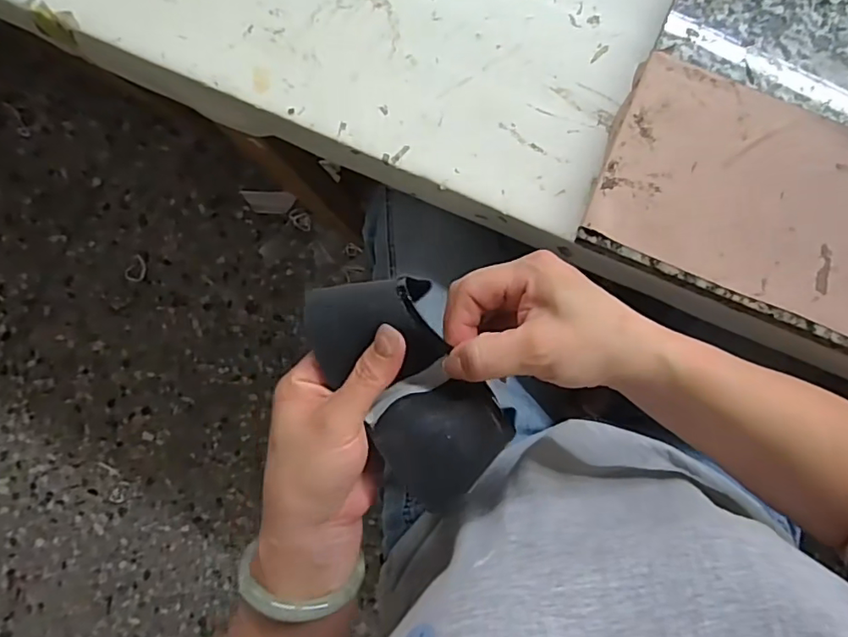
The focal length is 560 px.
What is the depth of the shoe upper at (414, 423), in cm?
30.6
